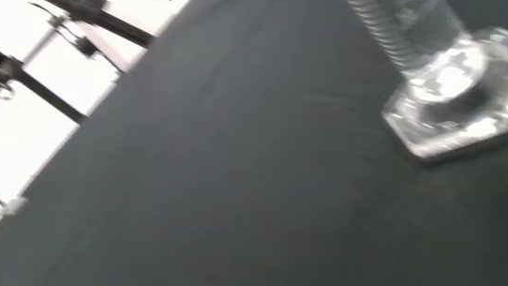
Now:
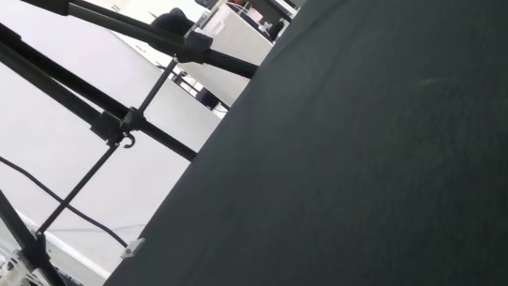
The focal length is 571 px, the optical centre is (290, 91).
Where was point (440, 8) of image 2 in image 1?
[328, 29]
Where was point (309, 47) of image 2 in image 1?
[208, 32]
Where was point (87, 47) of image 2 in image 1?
out of view
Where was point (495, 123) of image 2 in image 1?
[355, 146]
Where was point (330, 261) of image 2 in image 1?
[214, 243]
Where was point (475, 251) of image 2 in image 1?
[327, 248]
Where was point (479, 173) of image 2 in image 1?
[338, 185]
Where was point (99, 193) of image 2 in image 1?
out of view
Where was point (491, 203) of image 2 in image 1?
[344, 211]
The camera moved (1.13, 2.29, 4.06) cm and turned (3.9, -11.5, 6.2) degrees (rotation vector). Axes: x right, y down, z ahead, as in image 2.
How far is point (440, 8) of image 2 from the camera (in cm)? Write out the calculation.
Same point in image 1: (328, 29)
Lens distortion: small
With the camera's turn undone = (328, 29) rotated by (-3.9, 11.5, -6.2) degrees = (440, 57)
Parallax in y = 57 - 8 = 49 px
Pixels from centre = 57 - 91 = -34 px
Depth = (focal length · move down - pixels from centre · move ahead) / parallax = (571 · 2.29 - (-34) · 4.06) / 49 = (1307.59 - (-138.04)) / 49 = 1445.63 / 49 = 29.5 cm
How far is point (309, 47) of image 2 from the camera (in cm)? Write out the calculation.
Same point in image 1: (208, 32)
Lens distortion: small
With the camera's turn undone = (208, 32) rotated by (-3.9, 11.5, -6.2) degrees = (319, 74)
Parallax in y = 74 - 47 = 27 px
Pixels from centre = 74 - 91 = -17 px
Depth = (focal length · move down - pixels from centre · move ahead) / parallax = (571 · 2.29 - (-17) · 4.06) / 27 = (1307.59 - (-69.02)) / 27 = 1376.61 / 27 = 51.0 cm
